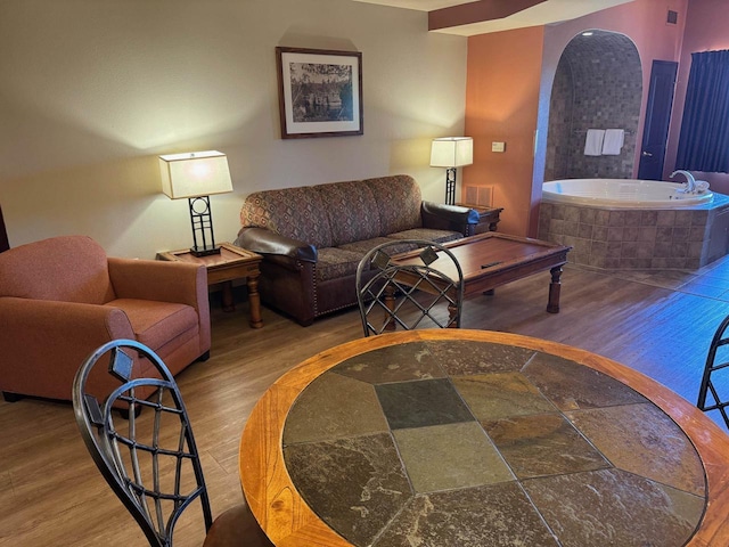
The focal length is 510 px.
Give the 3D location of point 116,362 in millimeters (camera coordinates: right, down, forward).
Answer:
(-546, 197, 1114)

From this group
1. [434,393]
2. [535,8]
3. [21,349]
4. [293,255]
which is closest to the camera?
[434,393]

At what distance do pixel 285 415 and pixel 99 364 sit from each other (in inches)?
61.8

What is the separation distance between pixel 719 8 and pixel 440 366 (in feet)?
24.2

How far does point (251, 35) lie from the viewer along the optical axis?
3.83 meters

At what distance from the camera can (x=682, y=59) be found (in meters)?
6.79

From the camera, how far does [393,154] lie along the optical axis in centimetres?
498

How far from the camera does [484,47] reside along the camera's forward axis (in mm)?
5164

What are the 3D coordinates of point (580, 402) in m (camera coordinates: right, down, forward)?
(0.58, 0.35, 1.36)

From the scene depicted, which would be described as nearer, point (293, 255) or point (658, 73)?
point (293, 255)

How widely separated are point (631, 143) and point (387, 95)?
3690 millimetres

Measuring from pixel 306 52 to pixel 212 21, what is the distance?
2.59 feet

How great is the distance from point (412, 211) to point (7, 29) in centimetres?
327

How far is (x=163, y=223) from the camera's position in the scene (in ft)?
12.2

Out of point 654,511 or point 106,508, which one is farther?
point 106,508

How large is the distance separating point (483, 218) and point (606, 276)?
4.14 feet

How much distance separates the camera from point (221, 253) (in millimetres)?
3697

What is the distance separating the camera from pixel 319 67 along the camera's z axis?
4.23 metres

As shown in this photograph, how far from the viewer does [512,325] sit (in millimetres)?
3660

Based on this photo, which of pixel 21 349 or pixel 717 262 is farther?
pixel 717 262

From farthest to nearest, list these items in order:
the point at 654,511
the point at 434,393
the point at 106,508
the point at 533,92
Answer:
1. the point at 533,92
2. the point at 106,508
3. the point at 434,393
4. the point at 654,511

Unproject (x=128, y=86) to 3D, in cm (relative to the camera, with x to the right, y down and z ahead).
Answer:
(-158, -125, 338)

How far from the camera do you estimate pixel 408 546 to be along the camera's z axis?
0.91 meters
